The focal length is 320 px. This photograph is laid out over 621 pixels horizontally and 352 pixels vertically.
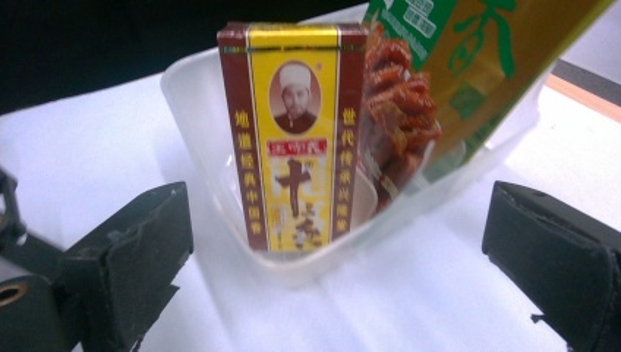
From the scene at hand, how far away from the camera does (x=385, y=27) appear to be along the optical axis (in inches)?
7.66

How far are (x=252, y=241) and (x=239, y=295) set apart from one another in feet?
0.140

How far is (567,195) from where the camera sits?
0.235 metres

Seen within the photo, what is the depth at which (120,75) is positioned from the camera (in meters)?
1.082

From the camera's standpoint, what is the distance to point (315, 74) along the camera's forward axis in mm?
129

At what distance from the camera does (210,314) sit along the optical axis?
0.192 metres

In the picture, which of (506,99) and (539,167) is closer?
(506,99)

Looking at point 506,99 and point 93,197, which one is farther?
point 93,197

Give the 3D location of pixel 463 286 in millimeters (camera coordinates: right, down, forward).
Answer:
(95, 68, 195)

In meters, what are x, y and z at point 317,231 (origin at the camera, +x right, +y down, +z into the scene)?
(0.005, 0.031, 0.180)

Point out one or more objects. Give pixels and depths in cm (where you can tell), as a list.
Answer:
- flat rectangular carton (293,140): 14.6 cm
- clear plastic tub (191,110)

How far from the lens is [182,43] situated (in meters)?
1.119

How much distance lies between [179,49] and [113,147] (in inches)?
38.53

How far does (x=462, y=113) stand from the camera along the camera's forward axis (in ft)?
0.522

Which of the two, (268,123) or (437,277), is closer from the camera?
(268,123)

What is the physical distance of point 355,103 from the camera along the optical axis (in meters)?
0.138

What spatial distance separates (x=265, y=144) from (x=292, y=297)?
0.335 ft

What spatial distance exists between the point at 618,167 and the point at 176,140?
0.373 m
